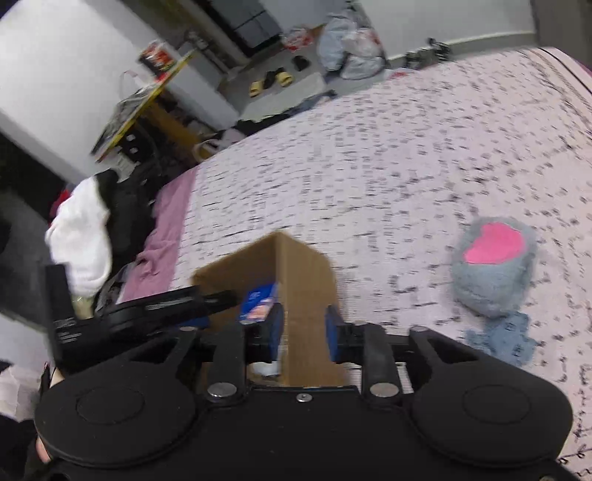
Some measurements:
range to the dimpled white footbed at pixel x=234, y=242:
Not in view
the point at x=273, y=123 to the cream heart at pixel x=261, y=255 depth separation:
No cream heart visible
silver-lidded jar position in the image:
Not in frame
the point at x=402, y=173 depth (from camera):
13.6 inches
